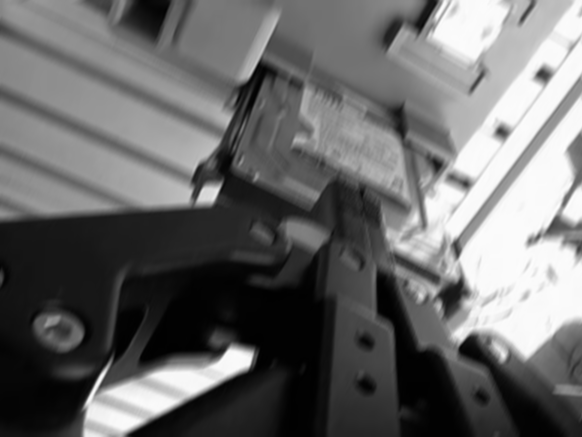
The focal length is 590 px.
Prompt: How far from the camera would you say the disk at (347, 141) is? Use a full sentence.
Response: The range from the camera to the disk at (347, 141) is 28 cm.

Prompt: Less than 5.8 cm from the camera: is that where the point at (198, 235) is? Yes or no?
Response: no

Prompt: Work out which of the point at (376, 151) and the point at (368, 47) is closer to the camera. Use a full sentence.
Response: Of the two, the point at (376, 151) and the point at (368, 47), the one nearest the camera is the point at (376, 151).

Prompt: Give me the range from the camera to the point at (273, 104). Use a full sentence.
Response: The camera is separated from the point at (273, 104) by 28 cm.

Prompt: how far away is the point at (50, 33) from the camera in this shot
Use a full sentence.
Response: By my estimate, the point at (50, 33) is 36 cm from the camera.

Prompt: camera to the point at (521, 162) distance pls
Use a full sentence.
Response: Along the camera's viewing axis, the point at (521, 162) is 37 cm out.

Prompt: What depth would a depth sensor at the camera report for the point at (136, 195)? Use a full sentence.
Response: By my estimate, the point at (136, 195) is 41 cm from the camera.

